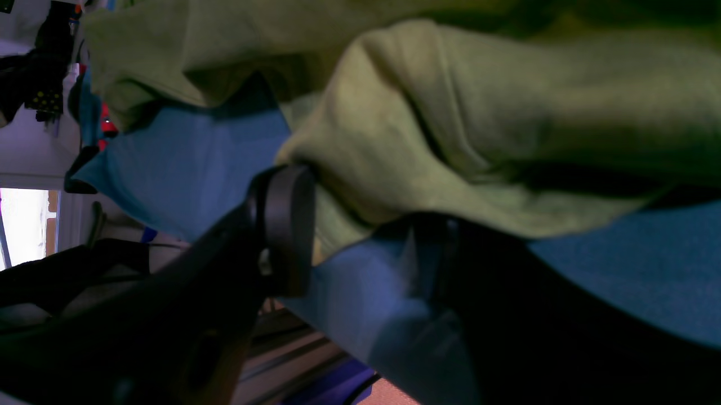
What is the depth value of the spot at 87,108? Report lengths in cm.
44.9
